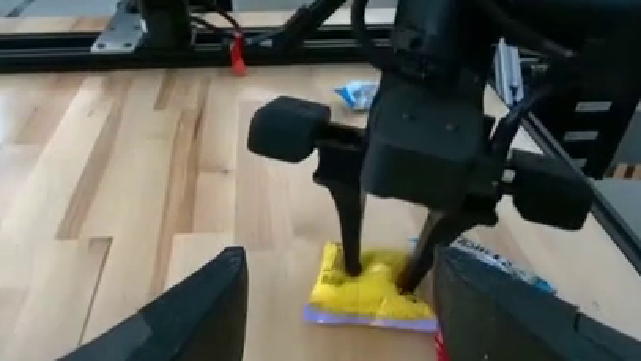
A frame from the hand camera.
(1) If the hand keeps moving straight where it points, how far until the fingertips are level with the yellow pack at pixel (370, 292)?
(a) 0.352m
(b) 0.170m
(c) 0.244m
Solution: b
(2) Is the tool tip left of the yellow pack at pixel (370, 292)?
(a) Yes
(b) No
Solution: a
